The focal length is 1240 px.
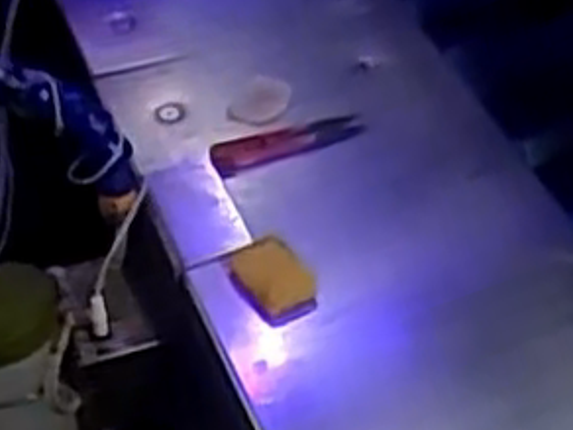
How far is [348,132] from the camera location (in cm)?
82.3

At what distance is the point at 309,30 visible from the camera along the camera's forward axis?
918 mm

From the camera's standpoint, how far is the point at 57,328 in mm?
771

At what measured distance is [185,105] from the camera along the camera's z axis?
0.850 meters

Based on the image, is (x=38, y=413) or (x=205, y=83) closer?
(x=38, y=413)

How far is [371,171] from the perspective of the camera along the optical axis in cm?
81.5

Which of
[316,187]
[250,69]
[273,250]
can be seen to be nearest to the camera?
[273,250]

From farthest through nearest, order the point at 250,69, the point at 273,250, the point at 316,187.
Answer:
the point at 250,69, the point at 316,187, the point at 273,250

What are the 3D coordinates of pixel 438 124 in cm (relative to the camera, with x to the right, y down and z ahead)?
(10.2, -6.1, 83.3)

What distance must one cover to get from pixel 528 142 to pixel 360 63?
0.131 metres

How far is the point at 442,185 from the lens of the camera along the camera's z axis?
821 millimetres

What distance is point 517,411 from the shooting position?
66.6 centimetres

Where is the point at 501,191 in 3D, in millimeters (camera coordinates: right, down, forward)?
(144, -16, 826)

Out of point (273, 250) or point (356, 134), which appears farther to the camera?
point (356, 134)

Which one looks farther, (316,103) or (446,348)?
(316,103)

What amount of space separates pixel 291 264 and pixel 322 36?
0.252 meters

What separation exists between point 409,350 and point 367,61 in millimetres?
244

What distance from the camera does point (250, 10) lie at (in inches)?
37.93

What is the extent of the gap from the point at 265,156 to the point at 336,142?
0.159ft

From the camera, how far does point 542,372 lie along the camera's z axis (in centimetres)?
68.7

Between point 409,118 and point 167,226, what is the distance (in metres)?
0.185

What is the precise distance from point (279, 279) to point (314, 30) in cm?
26.7

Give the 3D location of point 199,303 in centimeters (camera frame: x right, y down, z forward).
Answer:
(-5.0, 5.1, 72.9)
